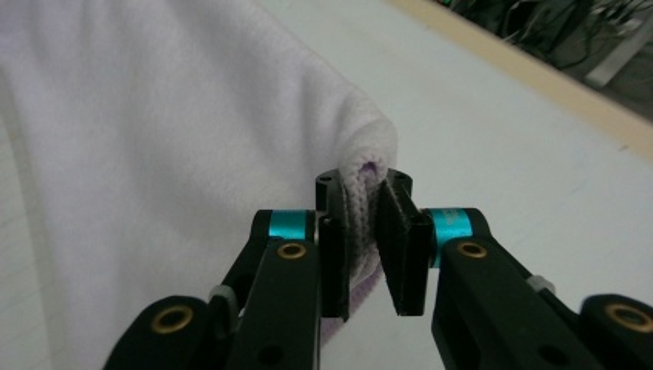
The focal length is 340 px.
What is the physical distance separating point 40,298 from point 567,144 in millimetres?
350

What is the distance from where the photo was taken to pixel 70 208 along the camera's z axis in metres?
0.21

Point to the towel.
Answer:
(154, 131)

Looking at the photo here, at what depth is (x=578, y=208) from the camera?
214 millimetres

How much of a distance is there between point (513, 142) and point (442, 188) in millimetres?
74

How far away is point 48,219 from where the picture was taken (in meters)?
0.20

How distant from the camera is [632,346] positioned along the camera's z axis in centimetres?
4.9

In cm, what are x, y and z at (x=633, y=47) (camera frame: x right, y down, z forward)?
(123.6, -55.2, 134.0)

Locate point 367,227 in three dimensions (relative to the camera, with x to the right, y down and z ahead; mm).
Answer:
(13, 13, 105)

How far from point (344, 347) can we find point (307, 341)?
130 mm

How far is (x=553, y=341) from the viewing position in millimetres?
47

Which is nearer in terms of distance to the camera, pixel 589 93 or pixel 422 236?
pixel 422 236

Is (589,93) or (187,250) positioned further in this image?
(589,93)

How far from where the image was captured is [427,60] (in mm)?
304

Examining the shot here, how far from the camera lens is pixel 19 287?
7.11 inches

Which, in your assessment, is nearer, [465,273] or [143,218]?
[465,273]

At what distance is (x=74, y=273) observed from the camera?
0.18 metres

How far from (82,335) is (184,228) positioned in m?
0.07
